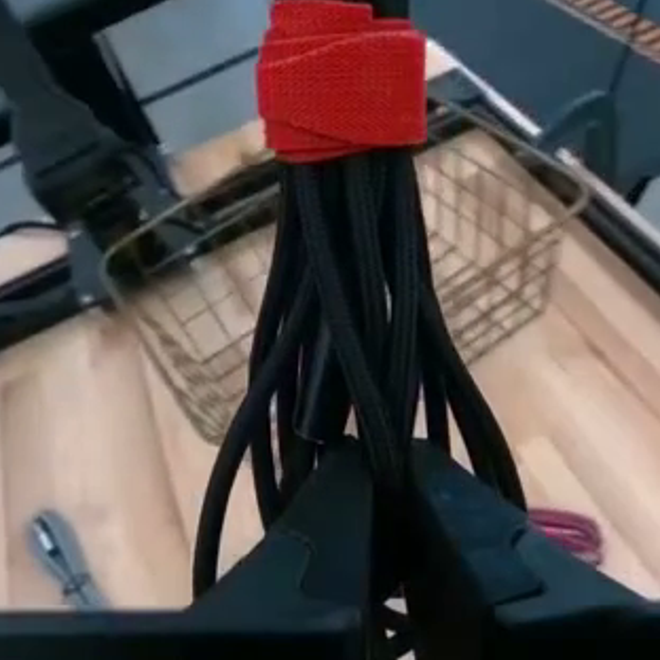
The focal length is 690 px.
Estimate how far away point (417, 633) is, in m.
0.088
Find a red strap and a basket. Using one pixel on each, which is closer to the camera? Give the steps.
Red strap: pixel (341, 56), depth ≈ 9.5 cm
Basket: pixel (498, 216), depth ≈ 60.3 cm
Comparison: 9.5 < 60.3
Answer: red strap
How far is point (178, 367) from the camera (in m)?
0.576
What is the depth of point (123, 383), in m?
0.598
